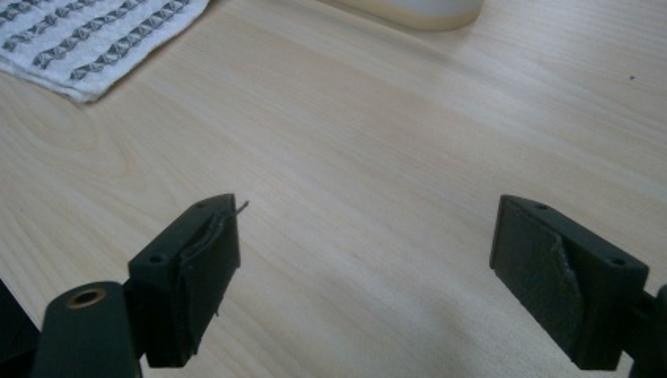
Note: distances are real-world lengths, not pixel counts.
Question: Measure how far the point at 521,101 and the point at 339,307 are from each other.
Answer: 14.3 cm

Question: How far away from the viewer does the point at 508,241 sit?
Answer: 9.1 cm

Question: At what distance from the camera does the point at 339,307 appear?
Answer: 12.8 cm

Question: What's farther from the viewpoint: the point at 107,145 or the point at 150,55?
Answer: the point at 150,55

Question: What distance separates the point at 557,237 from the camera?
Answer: 7.2 cm

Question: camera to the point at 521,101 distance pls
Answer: 18.0 cm

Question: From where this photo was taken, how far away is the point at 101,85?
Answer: 19.9 cm

